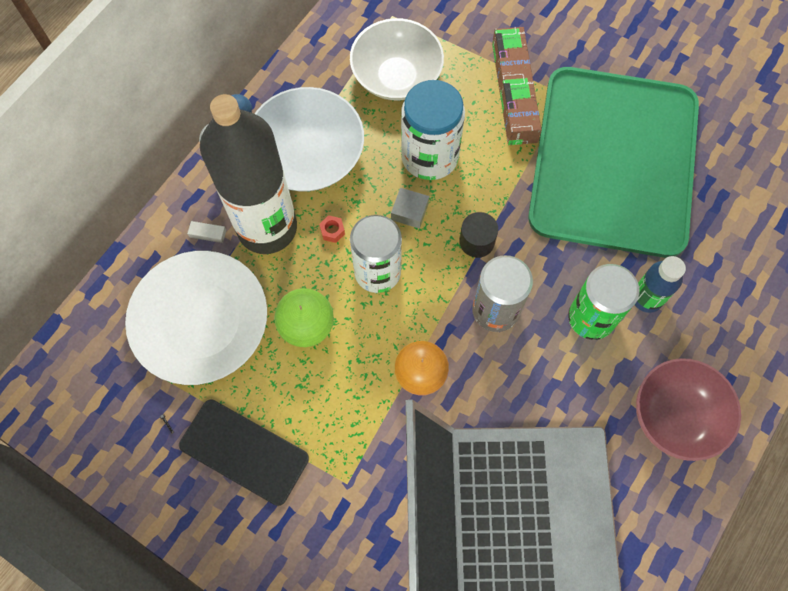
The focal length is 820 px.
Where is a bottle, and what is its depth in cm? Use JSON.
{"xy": [248, 176], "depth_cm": 95.1}
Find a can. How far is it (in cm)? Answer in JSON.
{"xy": [603, 302], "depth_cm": 100.9}
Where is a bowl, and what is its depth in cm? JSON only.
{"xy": [688, 409], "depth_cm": 108.2}
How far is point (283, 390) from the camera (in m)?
1.097
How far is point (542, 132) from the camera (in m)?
1.218
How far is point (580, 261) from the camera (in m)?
1.159
